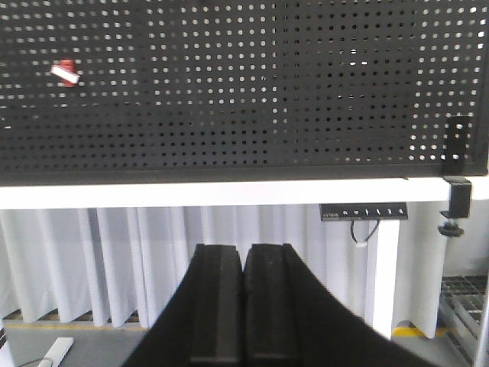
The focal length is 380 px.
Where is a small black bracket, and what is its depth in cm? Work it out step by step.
Position in the image: (457, 130)
Endpoints: (453, 236), (459, 116)
Size in the image = √((459 - 453)² + (236 - 116)²) = 120 px
Physical size ≈ 18.3 cm
Distance = focal length · physical size / size in the image = 380 · 18.3 / 120 = 58.0 cm
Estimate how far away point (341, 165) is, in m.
0.60
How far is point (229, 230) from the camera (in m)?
1.40
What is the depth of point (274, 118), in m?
0.58
